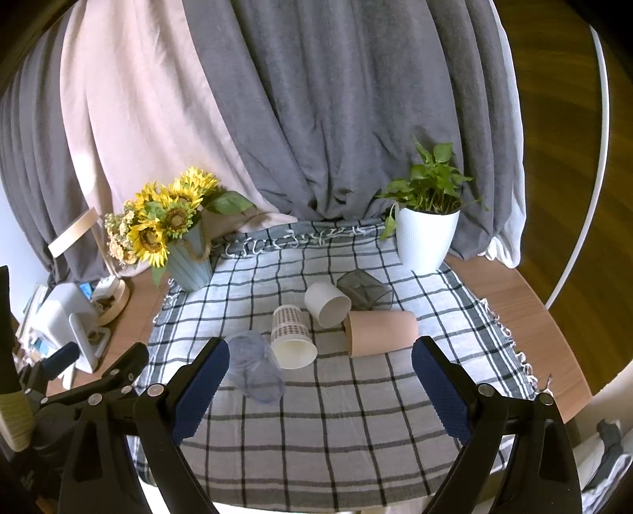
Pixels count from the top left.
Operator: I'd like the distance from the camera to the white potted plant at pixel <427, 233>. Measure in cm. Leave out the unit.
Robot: 43.3
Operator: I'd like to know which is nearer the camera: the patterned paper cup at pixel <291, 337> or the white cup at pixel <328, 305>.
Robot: patterned paper cup
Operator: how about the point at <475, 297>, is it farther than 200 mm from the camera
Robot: yes
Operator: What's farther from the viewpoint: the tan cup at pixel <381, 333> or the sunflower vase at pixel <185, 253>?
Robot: sunflower vase
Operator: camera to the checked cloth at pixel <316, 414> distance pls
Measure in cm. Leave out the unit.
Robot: 30.7
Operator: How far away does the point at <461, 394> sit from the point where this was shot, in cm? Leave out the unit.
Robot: 6.6
